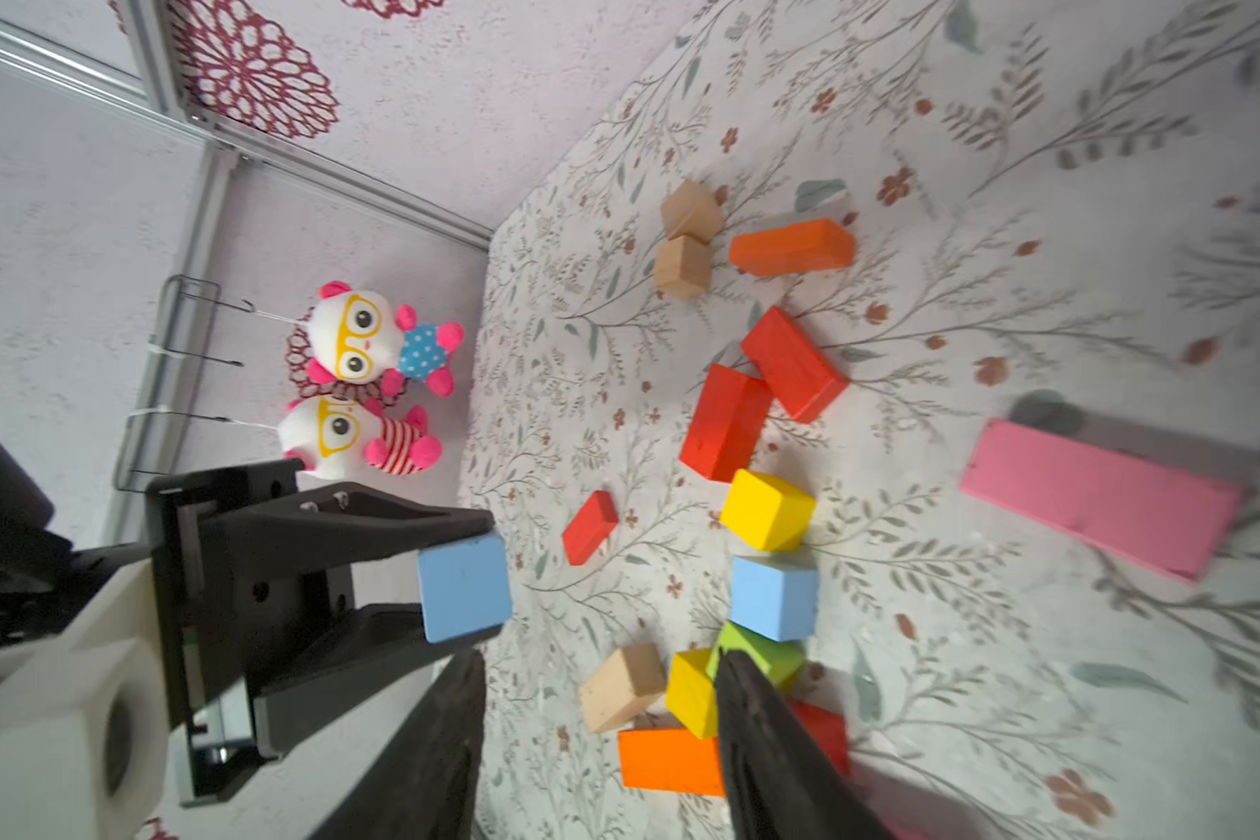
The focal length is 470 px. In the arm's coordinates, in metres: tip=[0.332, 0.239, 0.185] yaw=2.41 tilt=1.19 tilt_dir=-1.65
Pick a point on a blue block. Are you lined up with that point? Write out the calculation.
Blue block: at (464, 589)
Going straight down, the gripper lands at: (967, 646)
Error right in the picture ~ -0.076 m
Error up in the picture ~ 0.017 m
Picture right, in the arm's axes = (cos(yaw), sin(yaw)) = (cos(2.41), sin(2.41)) = (-0.744, 0.668)
Picture up, in the arm's axes = (-sin(yaw), cos(yaw)) = (-0.668, -0.744)
Move = error right * picture right + error up * picture up = -0.076 * (-0.744, 0.668) + 0.017 * (-0.668, -0.744) = (0.045, -0.063) m
Goal = tip + move = (0.332, 0.239) + (0.045, -0.063) = (0.377, 0.176) m
Distance to move = sqrt(0.045**2 + (-0.063)**2) = 0.077 m
Lined up (within 0.02 m)? 0.077 >= 0.02, so no
